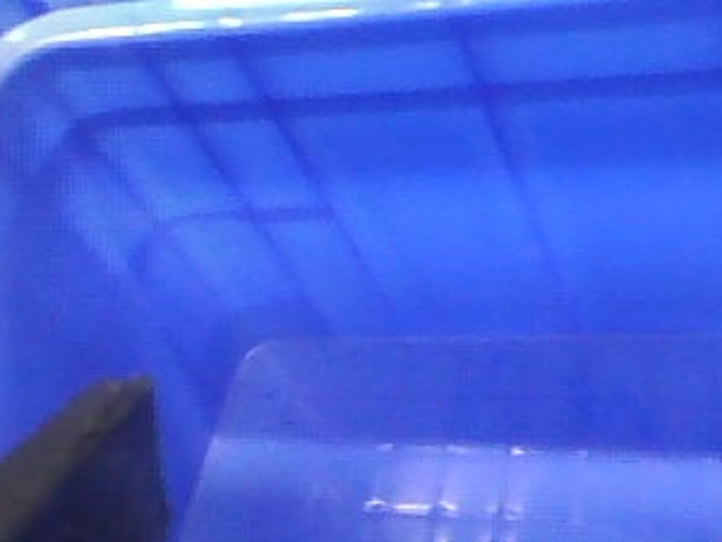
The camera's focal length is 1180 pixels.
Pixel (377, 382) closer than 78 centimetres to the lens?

yes

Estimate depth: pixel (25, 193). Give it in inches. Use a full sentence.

Relative to the camera, pixel (25, 193) sits at a depth of 13.8 inches.

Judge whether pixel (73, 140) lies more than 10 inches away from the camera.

yes

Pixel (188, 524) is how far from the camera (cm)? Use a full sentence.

In this image, the depth of pixel (188, 524) is roughly 42.5 centimetres.

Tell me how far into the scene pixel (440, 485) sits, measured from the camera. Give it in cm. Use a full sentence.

Measured from the camera, pixel (440, 485) is 40.0 centimetres away.

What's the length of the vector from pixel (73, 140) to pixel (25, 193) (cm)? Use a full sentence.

As the crow flies, pixel (73, 140) to pixel (25, 193) is 2.3 centimetres.

